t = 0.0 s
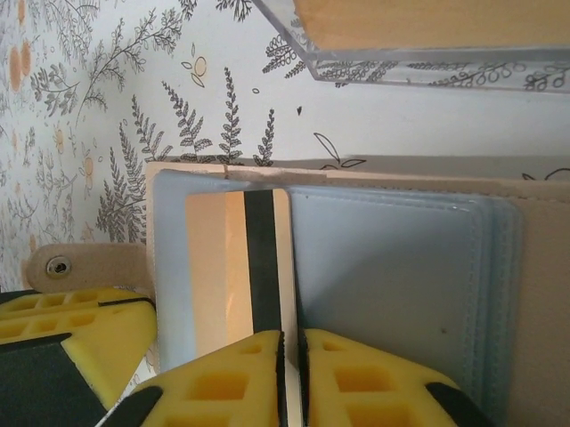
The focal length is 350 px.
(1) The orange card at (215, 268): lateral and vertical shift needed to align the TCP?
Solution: Left 3cm / up 0cm
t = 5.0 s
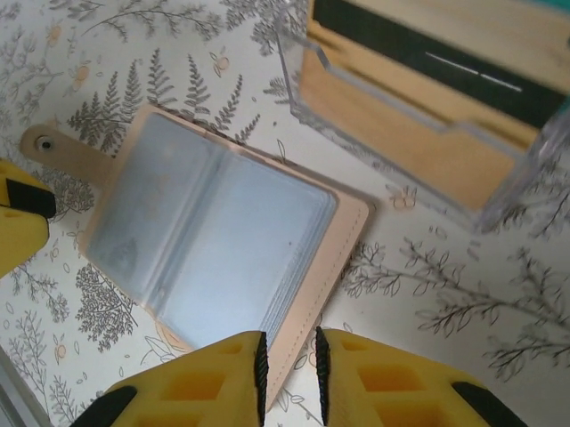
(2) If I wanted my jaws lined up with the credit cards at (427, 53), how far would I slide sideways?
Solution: Right 4cm
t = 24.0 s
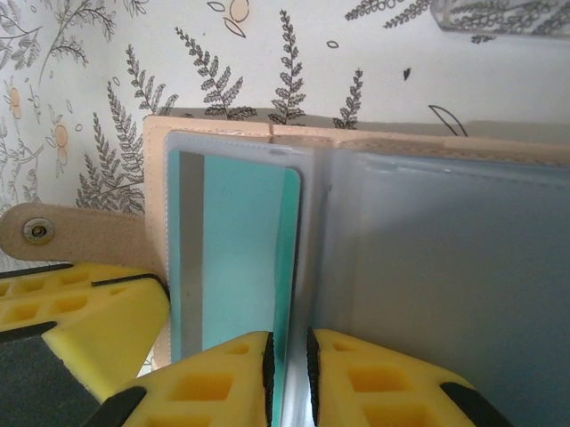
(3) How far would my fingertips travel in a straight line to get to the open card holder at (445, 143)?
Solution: 6cm
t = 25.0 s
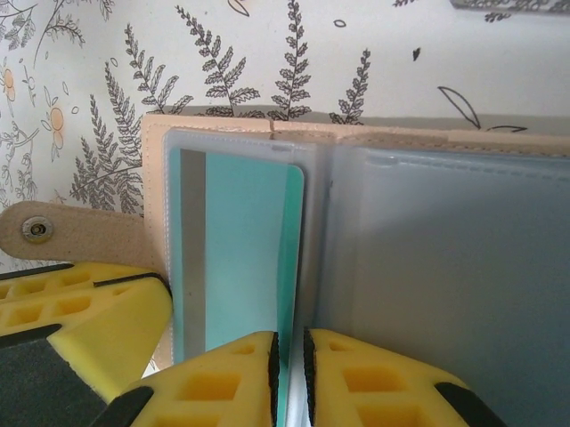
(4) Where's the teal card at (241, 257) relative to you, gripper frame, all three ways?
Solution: Left 1cm / up 2cm / forward 2cm
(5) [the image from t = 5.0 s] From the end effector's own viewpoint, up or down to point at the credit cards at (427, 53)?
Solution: Up
